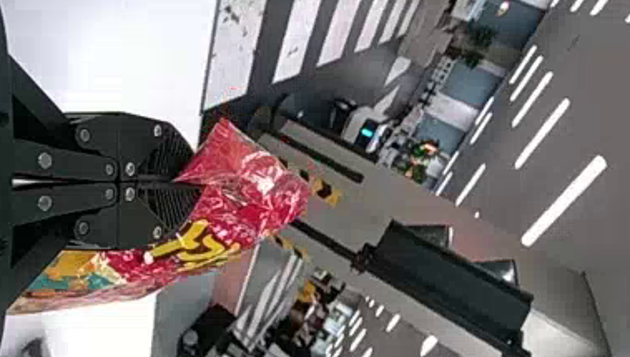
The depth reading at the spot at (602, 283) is 2.5 metres.
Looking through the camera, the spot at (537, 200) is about 4.3 metres away.
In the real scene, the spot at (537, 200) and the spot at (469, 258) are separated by 2.5 metres, point to point.
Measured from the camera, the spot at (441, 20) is 8.4 metres away.
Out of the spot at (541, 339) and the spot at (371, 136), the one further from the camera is the spot at (371, 136).
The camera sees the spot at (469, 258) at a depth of 2.5 metres.
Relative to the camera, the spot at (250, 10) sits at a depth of 1.9 metres.
